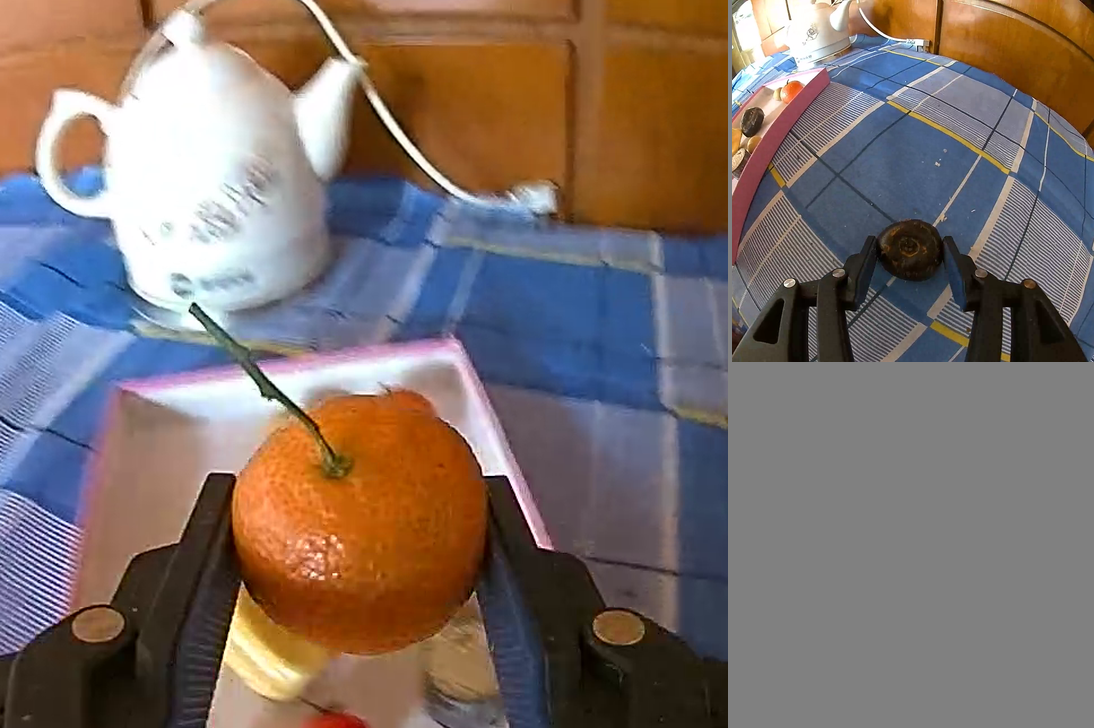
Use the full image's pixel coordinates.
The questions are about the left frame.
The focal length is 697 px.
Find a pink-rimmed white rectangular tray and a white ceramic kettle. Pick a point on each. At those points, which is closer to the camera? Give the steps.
Pink-rimmed white rectangular tray: at (158, 427), depth ≈ 36.1 cm
White ceramic kettle: at (219, 189), depth ≈ 41.0 cm
Depths: 36.1 < 41.0
Closer: pink-rimmed white rectangular tray
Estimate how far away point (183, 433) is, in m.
0.359
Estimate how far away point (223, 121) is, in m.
0.407
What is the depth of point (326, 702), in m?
0.227
